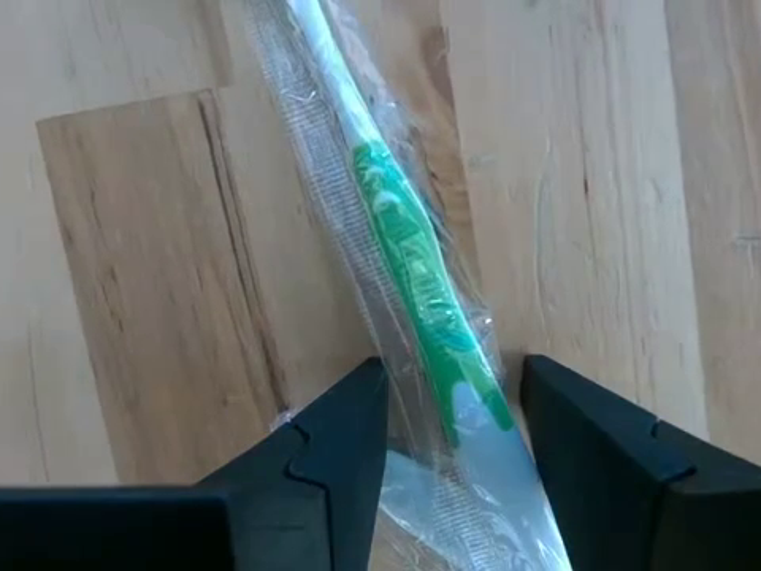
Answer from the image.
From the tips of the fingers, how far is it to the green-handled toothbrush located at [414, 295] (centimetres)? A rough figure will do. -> 2
